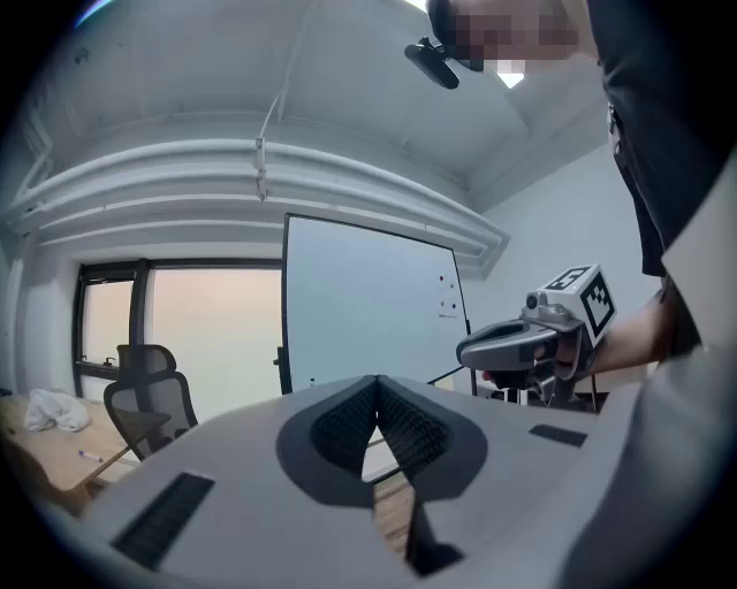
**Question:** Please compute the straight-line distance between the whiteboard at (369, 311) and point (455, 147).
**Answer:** 91.1 inches.

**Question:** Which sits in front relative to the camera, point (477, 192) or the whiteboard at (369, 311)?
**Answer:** The whiteboard at (369, 311).

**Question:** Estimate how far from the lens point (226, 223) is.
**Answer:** 35.7 inches.

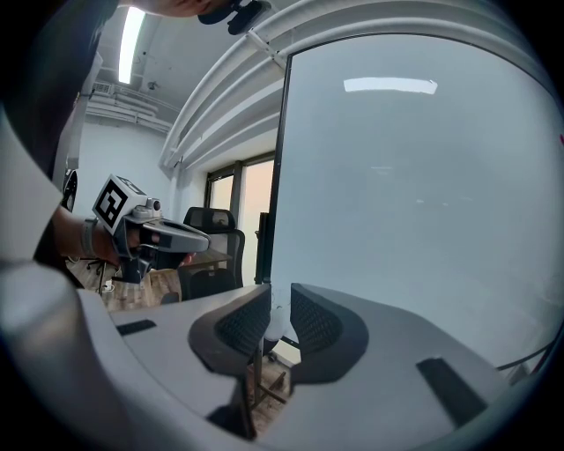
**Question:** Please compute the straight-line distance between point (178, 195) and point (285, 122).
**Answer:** 109.6 inches.

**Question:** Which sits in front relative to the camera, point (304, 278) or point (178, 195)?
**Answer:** Point (304, 278).

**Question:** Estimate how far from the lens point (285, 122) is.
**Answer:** 11.4 inches.

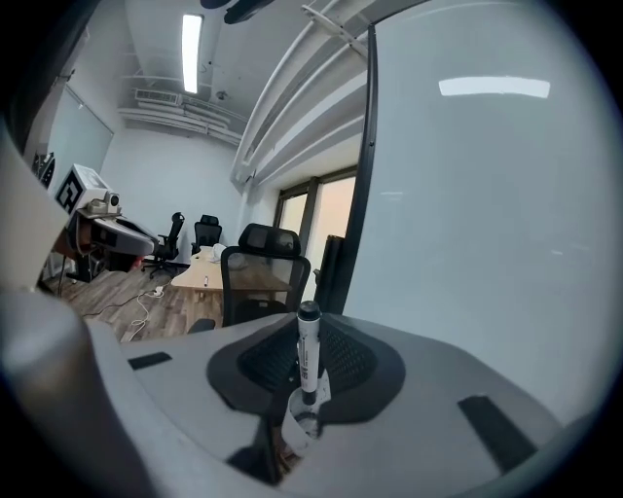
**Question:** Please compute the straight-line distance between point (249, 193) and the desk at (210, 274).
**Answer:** 80.5 inches.

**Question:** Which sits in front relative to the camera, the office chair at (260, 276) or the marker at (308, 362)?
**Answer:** The marker.

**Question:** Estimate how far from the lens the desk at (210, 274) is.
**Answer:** 35.5 inches.

